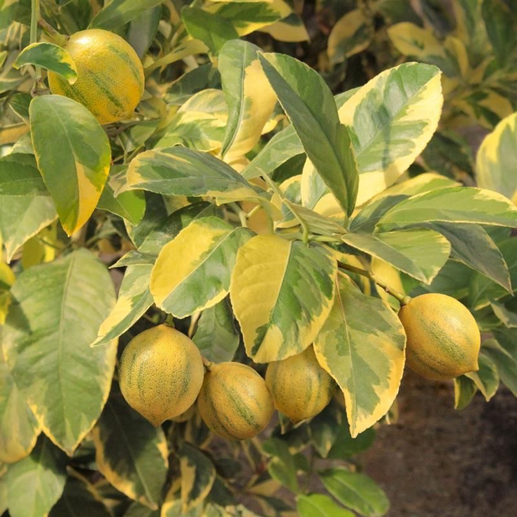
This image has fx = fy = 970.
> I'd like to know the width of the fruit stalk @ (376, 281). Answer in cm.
0.4 centimetres
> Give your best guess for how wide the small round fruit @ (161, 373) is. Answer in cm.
5.1 centimetres
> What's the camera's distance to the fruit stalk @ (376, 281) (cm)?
59.8 centimetres
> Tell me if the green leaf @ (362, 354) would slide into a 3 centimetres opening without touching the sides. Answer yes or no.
no
